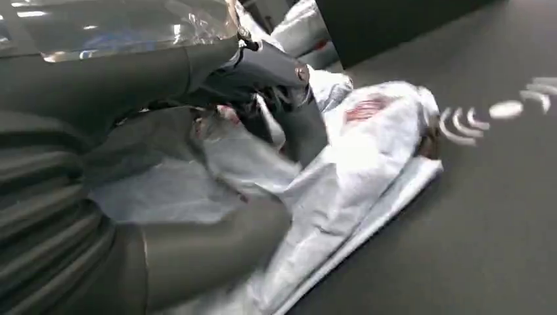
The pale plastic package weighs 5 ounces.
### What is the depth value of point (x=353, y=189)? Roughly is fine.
Approximately 10 cm.

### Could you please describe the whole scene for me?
A dark gripper is reaching over a crumpled, pale plastic package with a reddish mark on it. The package lies next to a plain dark grey surface that has a white symbol of a dot and curved lines. More pale, wrapped-looking items are partly visible in the background at the top.

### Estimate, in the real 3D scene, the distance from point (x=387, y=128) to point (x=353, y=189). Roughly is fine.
Approximately 3 cm.

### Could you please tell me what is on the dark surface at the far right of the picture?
It is a white symbol made of an oval dot with curved lines on either side.

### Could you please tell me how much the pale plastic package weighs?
The pale plastic package weighs 5 ounces.

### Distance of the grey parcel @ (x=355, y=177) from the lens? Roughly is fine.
Approximately 10 cm.

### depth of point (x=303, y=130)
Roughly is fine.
Approximately 12 cm.

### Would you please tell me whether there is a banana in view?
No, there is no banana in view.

